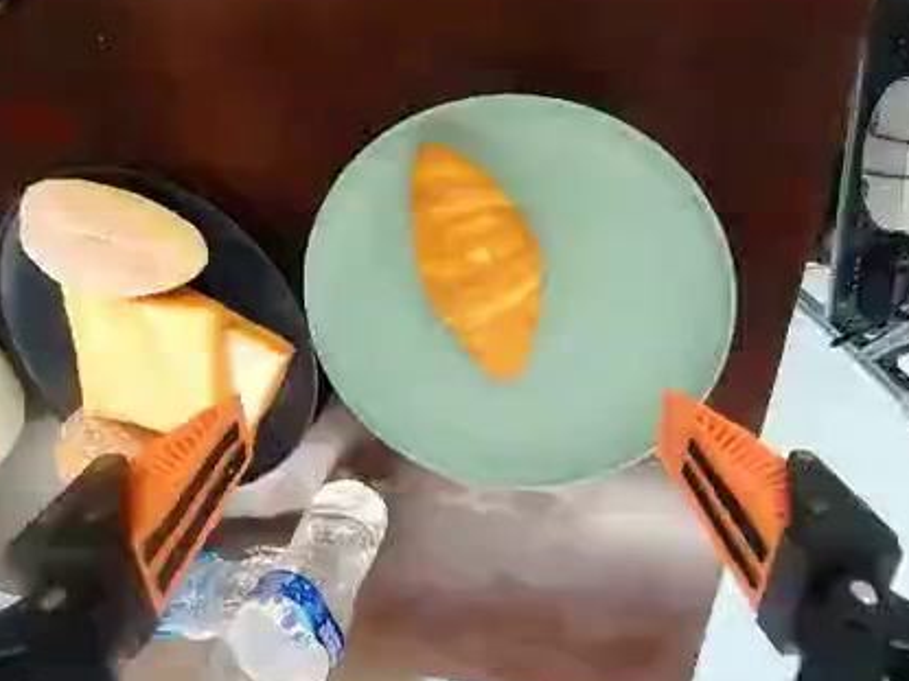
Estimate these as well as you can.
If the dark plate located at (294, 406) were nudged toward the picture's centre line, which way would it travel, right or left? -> Right
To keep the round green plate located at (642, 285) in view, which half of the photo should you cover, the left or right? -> Left
